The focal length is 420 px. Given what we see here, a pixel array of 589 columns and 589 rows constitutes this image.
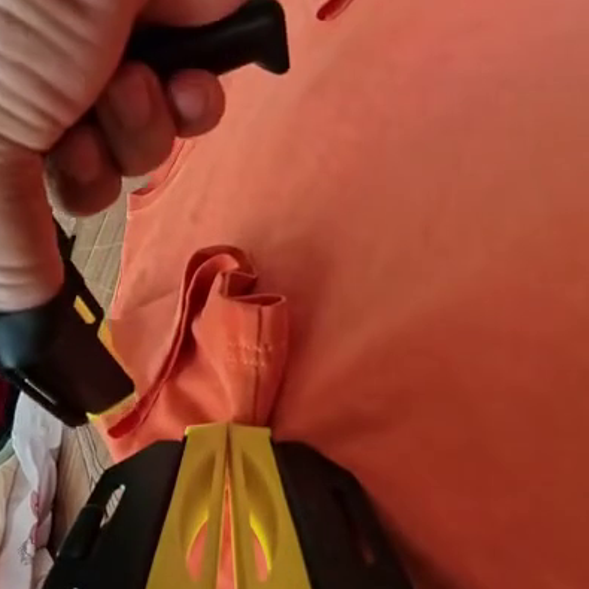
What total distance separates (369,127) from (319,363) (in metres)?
0.14

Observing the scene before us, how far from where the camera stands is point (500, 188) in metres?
0.16

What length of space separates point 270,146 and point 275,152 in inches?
0.60

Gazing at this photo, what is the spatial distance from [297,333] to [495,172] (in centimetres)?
11.8

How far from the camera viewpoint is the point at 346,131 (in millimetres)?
257

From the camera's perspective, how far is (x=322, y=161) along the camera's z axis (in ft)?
0.87

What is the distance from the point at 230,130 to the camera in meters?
0.43

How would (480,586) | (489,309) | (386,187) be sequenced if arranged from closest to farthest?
1. (480,586)
2. (489,309)
3. (386,187)

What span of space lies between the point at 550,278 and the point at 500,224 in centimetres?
3.1

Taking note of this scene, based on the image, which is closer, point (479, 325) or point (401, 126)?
point (479, 325)

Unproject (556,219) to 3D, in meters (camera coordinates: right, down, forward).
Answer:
(0.087, -0.031, 0.132)

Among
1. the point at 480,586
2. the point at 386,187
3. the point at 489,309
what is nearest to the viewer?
the point at 480,586

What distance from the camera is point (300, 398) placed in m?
0.19

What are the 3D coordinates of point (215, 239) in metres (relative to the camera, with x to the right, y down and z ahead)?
(-0.063, -0.047, 0.351)

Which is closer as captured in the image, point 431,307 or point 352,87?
point 431,307

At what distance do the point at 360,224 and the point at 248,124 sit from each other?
0.24 metres

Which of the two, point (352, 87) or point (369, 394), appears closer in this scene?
point (369, 394)

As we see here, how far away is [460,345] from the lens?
0.465 ft

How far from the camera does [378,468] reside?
14.3cm

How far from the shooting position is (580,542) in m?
0.08

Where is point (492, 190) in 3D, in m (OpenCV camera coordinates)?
(0.075, -0.044, 0.158)

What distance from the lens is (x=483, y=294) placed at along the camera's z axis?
0.470 ft

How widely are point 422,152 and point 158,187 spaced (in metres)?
0.48
